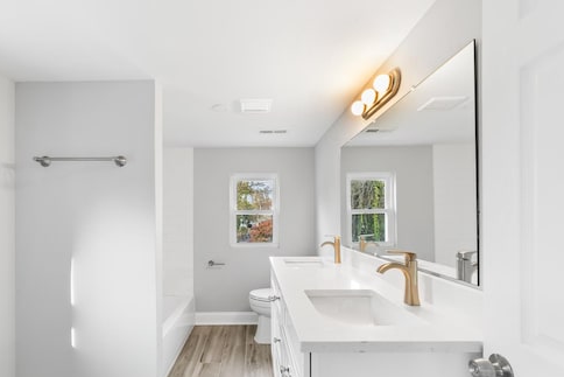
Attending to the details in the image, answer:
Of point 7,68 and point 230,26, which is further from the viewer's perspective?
point 7,68

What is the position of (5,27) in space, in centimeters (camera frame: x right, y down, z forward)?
(-129, -75, 162)

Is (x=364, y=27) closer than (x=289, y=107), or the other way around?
(x=364, y=27)

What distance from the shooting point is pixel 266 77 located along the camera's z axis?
7.55 feet

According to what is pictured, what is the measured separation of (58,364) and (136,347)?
0.52 metres

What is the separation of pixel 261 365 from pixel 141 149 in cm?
207

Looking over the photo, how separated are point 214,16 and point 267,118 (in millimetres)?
1599

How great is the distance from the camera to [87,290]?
7.07 ft

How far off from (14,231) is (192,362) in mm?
1824

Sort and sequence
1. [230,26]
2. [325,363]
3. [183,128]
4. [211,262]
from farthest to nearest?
[211,262] > [183,128] > [230,26] > [325,363]

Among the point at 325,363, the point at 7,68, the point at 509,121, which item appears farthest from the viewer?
the point at 7,68

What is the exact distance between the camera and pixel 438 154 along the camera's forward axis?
5.42ft

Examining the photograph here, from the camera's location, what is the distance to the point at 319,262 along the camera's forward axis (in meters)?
3.30

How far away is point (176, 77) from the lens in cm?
226

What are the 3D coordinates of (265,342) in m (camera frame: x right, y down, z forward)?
(-0.18, 1.58, 3.60)

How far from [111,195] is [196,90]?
912 millimetres

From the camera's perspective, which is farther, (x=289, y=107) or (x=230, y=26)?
(x=289, y=107)

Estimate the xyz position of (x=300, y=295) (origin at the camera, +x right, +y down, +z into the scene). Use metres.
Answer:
(0.08, 0.50, 1.65)

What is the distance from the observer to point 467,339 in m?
1.11

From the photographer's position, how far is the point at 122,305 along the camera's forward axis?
2164 mm

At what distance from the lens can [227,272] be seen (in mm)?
4304

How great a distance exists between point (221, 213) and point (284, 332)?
2759mm

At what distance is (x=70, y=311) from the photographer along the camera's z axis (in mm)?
2138
